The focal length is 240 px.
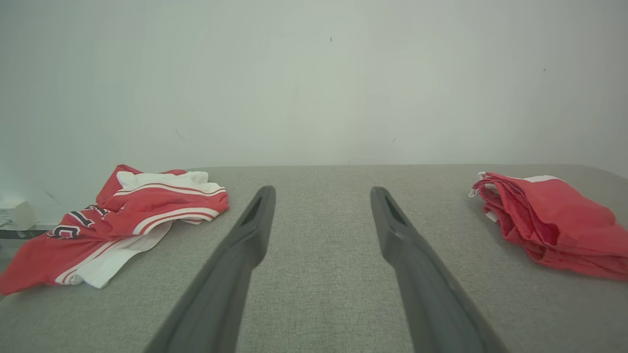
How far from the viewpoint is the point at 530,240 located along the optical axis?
240 mm

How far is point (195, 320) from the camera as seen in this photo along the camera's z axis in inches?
2.11

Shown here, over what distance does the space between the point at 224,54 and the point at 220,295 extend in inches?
24.26

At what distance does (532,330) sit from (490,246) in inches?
3.67

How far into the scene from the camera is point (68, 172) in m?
0.676

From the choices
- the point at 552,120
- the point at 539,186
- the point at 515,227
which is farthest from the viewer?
the point at 552,120

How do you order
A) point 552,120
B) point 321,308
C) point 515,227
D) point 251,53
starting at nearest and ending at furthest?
1. point 321,308
2. point 515,227
3. point 251,53
4. point 552,120

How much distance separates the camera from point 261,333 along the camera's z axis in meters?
0.195

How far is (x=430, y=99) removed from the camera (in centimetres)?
62.2

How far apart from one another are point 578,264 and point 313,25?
59.3cm

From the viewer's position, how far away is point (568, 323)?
191 millimetres

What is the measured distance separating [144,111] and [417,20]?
70.6cm

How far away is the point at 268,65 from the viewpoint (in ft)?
1.893

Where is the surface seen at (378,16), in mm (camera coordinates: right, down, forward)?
(147, -347, 542)

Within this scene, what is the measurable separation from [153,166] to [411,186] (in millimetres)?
674

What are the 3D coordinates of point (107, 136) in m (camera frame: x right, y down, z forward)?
(-0.558, -0.087, 0.636)

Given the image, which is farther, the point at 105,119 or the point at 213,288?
the point at 105,119

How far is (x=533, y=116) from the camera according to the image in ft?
2.131

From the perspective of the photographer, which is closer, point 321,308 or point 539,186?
point 321,308

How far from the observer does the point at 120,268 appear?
0.255 metres

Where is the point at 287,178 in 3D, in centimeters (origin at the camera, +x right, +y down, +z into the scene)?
(-4.6, 1.8, 42.9)

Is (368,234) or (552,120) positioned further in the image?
(552,120)

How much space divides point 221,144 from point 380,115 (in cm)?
43.4
